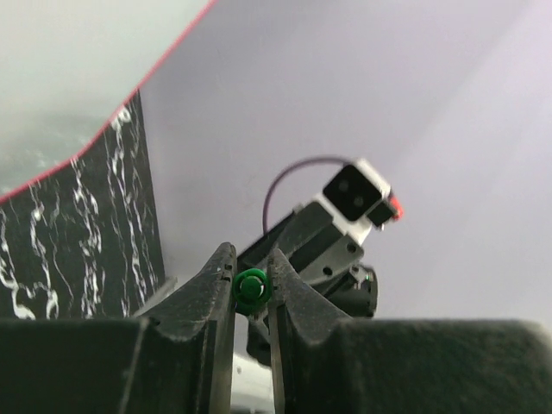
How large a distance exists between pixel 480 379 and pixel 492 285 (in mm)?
836

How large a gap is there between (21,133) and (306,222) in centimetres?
20.6

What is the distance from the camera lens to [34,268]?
38.2 cm

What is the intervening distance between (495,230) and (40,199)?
2.491 ft

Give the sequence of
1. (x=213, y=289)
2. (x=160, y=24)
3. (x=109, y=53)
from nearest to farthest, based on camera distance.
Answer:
(x=213, y=289) < (x=109, y=53) < (x=160, y=24)

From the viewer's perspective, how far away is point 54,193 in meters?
0.426

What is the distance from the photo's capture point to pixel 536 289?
0.743 metres

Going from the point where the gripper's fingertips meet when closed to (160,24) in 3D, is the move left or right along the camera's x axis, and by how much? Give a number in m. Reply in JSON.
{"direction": "left", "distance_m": 0.083}

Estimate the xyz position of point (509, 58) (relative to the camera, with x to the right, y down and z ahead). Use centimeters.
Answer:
(41.5, -26.5, 68.1)

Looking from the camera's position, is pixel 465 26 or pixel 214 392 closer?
pixel 214 392

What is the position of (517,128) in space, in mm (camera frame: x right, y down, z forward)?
(440, -144, 697)

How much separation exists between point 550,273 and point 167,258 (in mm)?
759

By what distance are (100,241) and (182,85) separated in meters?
0.357

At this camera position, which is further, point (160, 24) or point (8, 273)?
point (8, 273)

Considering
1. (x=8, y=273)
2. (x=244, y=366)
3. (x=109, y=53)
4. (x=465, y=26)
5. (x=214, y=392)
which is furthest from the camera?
(x=465, y=26)

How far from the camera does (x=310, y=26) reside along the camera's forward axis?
697 mm

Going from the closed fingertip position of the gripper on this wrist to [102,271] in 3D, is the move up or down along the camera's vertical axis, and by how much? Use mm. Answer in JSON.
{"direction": "down", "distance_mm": 72}

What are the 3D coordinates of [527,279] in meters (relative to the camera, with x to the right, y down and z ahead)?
(0.488, 0.140, 0.741)

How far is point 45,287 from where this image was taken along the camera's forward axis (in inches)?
15.67

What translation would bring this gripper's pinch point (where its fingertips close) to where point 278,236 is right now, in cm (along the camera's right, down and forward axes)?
(1.1, 0.4, 13.9)

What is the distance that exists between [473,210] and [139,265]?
63.0 cm

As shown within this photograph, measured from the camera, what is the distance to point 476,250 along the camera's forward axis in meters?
0.738

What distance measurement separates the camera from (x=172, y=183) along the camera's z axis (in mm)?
751

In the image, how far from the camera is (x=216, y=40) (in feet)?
2.318

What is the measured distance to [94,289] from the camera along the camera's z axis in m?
0.493

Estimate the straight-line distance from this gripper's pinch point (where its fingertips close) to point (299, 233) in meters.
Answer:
0.132

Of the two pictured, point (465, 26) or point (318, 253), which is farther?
point (465, 26)
